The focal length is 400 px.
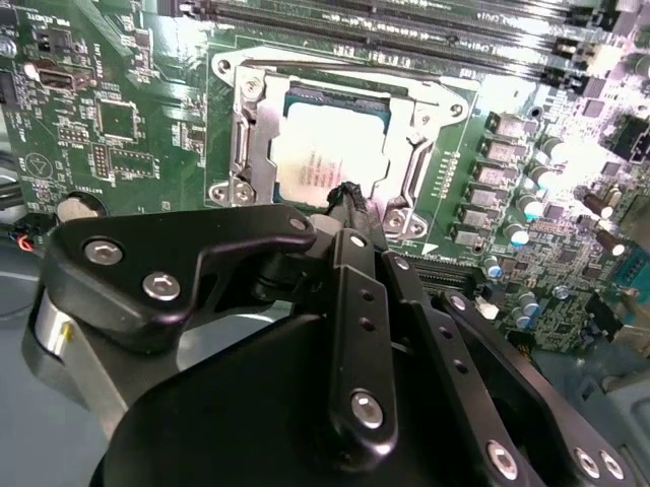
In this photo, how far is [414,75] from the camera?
157 mm

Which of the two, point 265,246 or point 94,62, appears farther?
point 94,62

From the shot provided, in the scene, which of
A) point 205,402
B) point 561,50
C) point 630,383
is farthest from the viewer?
point 630,383

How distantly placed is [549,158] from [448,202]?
0.045m

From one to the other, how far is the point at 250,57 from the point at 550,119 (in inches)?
4.88

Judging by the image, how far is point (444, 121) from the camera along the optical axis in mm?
165

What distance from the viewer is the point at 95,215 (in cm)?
19.2

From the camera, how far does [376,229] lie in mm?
143

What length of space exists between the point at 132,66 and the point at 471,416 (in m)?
0.171

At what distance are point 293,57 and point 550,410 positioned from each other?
0.142 metres

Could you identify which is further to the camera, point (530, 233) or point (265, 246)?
point (530, 233)

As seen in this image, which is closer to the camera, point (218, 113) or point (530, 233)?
point (218, 113)

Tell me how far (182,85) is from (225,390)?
0.139m

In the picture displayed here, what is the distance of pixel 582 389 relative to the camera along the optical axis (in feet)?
0.622

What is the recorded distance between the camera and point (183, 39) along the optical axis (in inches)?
6.12

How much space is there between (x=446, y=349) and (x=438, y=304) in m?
0.033

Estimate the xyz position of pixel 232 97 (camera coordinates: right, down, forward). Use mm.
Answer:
(-38, -59, 166)

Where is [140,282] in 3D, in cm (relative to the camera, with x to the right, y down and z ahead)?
(-3.3, 0.8, 7.2)

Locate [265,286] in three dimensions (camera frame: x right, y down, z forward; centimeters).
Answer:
(-1.6, 1.3, 11.0)

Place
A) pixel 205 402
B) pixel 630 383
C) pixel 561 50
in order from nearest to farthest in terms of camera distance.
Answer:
pixel 205 402 → pixel 561 50 → pixel 630 383

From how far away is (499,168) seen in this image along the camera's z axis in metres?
0.169

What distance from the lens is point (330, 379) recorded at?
2.67 inches

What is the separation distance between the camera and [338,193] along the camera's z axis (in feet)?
0.537
